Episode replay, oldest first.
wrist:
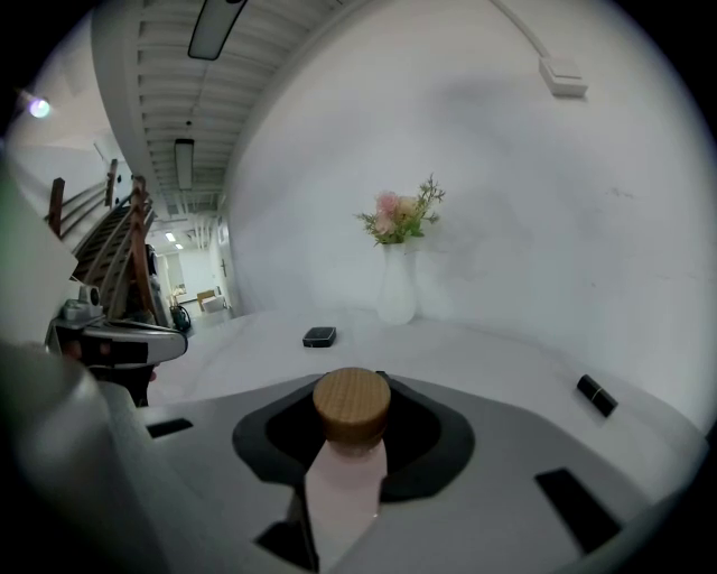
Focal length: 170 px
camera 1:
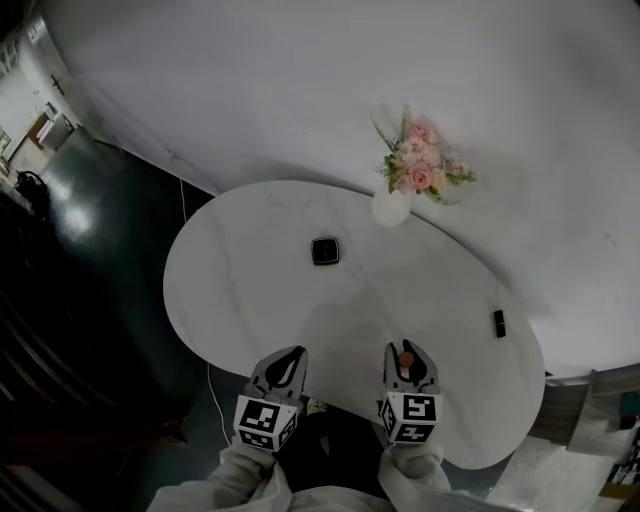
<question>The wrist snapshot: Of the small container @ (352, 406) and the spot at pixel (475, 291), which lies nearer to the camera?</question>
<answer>The small container @ (352, 406)</answer>
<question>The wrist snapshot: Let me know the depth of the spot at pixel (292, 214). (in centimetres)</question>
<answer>Approximately 75 cm</answer>
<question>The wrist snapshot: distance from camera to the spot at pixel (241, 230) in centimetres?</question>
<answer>Approximately 145 cm</answer>
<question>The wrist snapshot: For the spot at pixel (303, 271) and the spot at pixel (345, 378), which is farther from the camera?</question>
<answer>The spot at pixel (303, 271)</answer>
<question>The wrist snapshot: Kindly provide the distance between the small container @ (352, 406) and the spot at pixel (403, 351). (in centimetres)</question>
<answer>Approximately 26 cm</answer>
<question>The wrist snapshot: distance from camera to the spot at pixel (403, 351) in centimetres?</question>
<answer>Approximately 31 cm</answer>
